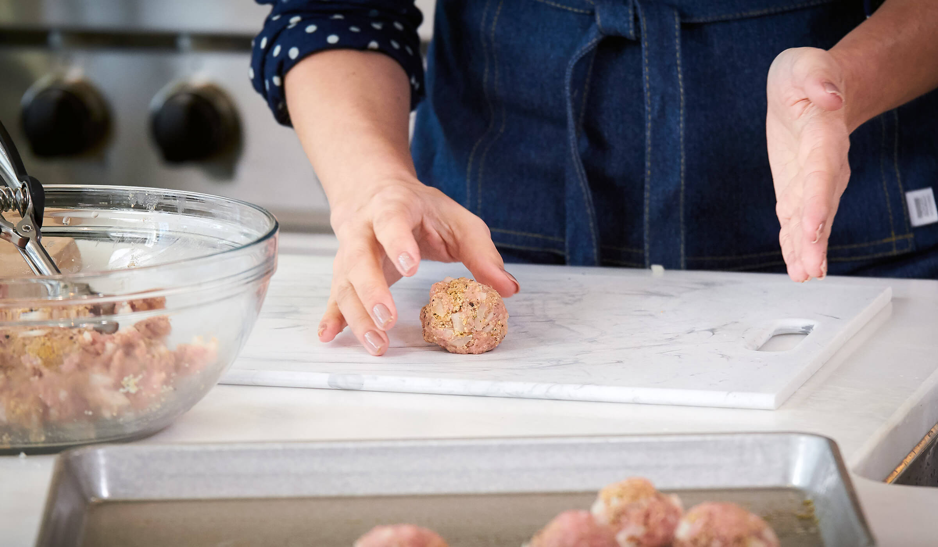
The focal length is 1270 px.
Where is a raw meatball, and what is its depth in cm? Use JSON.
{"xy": [464, 316], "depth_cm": 70.8}
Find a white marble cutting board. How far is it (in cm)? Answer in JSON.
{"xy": [573, 335], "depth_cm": 74.6}
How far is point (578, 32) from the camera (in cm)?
94.5
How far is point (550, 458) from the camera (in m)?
0.571
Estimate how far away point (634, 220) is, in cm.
98.3
